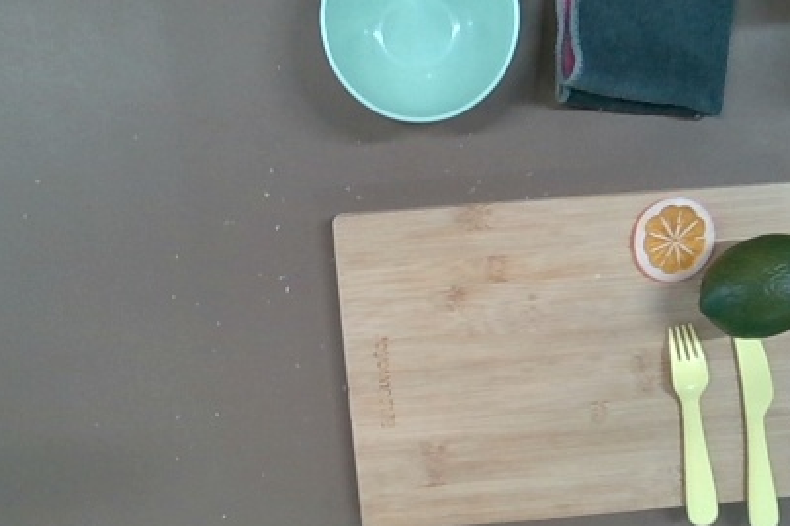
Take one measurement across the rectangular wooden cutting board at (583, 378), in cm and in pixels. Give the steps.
Real span ≈ 23.8 cm
Endpoints: (569, 198), (594, 512)
Apparent span = √((594 - 569)² + (512 - 198)²) = 315 px
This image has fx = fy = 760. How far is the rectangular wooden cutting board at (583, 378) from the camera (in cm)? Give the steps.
Distance from the camera = focal length × real span / apparent span = 760 × 23.8 / 315 = 57.4 cm
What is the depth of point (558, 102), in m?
0.519
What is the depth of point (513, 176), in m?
0.529
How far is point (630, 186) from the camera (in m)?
0.531
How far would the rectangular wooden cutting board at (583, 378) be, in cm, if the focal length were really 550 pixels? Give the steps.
Distance from the camera = focal length × real span / apparent span = 550 × 23.8 / 315 = 41.6 cm
